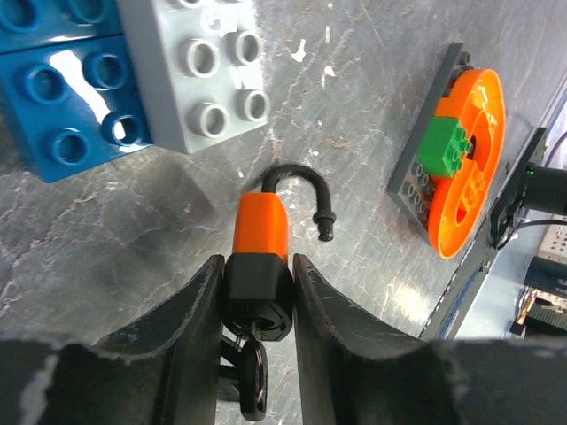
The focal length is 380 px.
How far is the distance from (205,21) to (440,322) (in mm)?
464

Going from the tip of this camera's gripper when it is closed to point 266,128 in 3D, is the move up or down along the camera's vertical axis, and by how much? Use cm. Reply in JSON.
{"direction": "up", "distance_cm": 5.7}

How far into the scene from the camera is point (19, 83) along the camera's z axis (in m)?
0.084

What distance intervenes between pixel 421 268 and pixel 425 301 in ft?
0.181

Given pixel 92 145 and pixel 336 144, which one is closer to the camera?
pixel 92 145

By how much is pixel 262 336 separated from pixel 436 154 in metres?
0.197

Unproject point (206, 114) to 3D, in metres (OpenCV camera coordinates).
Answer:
(-0.021, -0.026, 0.103)

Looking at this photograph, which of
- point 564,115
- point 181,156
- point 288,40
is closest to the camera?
point 181,156

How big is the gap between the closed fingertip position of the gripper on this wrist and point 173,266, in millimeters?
37

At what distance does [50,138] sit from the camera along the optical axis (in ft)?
0.300

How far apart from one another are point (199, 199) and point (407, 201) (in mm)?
180

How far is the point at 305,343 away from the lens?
0.295 feet

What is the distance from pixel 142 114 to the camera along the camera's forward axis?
10.8 centimetres

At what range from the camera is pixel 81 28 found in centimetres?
9.2

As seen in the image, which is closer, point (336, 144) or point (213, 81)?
point (213, 81)

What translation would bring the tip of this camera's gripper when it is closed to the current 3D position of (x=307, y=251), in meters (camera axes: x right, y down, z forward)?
(0.024, 0.004, 0.077)

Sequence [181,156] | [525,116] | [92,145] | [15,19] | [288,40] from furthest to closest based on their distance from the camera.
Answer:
[525,116], [288,40], [181,156], [92,145], [15,19]

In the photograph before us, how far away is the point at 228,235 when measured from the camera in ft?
0.573

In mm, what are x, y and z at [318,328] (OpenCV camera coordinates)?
(7, 25, 82)

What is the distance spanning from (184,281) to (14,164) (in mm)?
80

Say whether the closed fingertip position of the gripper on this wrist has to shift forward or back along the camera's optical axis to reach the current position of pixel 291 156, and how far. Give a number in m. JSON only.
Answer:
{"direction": "forward", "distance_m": 0.045}

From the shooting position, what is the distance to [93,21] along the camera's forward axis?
9.1 centimetres

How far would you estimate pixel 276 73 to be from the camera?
17.2cm

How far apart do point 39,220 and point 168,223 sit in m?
0.047

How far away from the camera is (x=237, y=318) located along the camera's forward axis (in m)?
0.121

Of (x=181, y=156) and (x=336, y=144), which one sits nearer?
(x=181, y=156)

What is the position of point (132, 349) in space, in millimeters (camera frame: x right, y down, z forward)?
(-26, 24, 64)
